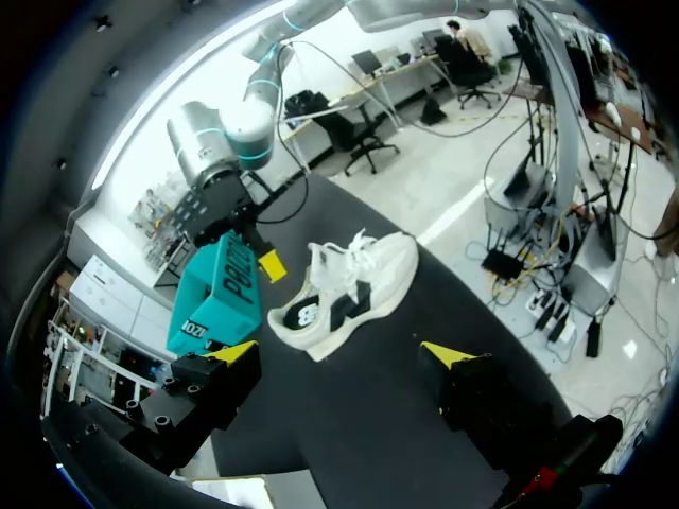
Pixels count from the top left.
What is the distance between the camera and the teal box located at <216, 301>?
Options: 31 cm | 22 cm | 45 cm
45 cm
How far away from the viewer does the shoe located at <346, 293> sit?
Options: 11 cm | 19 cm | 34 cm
34 cm
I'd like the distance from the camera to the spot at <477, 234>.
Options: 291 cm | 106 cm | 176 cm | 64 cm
106 cm
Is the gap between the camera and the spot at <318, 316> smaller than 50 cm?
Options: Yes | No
Yes
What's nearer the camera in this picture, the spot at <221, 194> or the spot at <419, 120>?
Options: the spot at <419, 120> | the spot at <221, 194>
the spot at <221, 194>
